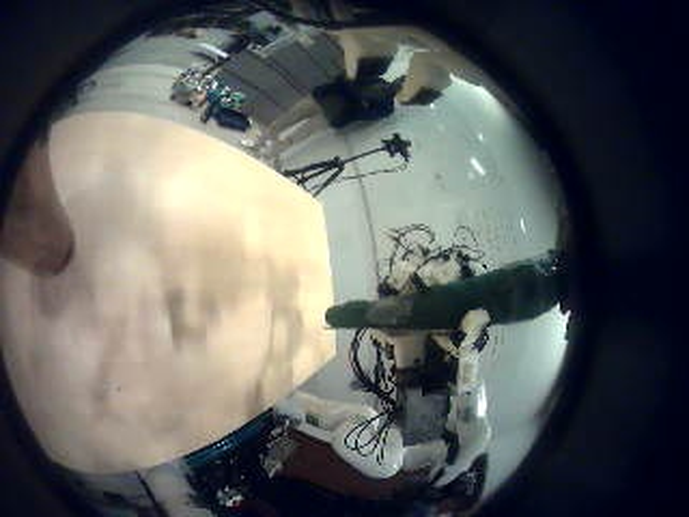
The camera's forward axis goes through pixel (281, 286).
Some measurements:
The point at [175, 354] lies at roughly 215 millimetres from the camera.
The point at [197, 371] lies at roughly 239 millimetres from the camera.
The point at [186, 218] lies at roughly 246 millimetres from the camera.
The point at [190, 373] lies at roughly 229 millimetres from the camera.
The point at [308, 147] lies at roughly 1131 millimetres from the camera.
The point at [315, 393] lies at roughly 1323 millimetres from the camera.
